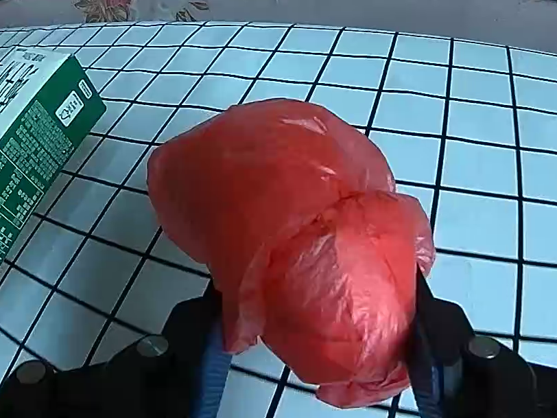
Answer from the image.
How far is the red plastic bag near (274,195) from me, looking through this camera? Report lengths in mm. roughly 105 mm
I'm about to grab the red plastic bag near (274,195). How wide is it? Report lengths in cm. roughly 6 cm
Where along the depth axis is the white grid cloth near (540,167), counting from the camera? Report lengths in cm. roughly 21 cm
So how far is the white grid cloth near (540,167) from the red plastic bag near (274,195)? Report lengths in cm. roughly 17 cm
